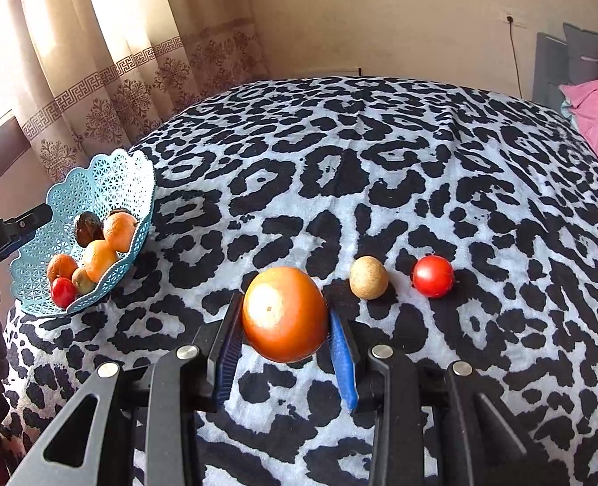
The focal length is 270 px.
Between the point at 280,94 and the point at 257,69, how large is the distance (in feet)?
4.243

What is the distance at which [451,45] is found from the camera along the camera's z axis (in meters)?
1.006

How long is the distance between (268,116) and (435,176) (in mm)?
250

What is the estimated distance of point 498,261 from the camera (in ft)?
0.545

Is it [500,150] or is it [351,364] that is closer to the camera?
[351,364]

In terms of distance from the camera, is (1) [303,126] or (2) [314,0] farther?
(2) [314,0]

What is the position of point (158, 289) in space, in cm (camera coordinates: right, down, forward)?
(-11.8, 4.1, 20.5)

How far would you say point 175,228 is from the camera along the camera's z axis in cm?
24.6

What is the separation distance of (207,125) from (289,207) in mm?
245

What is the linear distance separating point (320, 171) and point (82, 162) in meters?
0.620

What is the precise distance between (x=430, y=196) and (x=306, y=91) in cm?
29.7

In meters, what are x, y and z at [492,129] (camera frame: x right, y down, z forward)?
(0.260, -0.146, 0.268)

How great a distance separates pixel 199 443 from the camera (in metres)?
0.123

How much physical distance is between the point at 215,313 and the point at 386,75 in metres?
1.611

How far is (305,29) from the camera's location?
3.945ft

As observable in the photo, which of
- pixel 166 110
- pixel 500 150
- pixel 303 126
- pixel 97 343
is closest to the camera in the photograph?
pixel 97 343

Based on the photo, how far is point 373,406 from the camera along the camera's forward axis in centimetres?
6.8

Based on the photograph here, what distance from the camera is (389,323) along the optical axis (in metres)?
0.162

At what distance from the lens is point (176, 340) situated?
0.174 metres

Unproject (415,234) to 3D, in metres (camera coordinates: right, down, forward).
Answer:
(0.091, -0.006, 0.199)

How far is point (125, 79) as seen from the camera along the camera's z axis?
596 mm

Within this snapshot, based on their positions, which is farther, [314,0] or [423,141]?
[314,0]

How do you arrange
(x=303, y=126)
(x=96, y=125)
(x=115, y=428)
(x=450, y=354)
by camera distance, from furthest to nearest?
(x=96, y=125), (x=303, y=126), (x=450, y=354), (x=115, y=428)
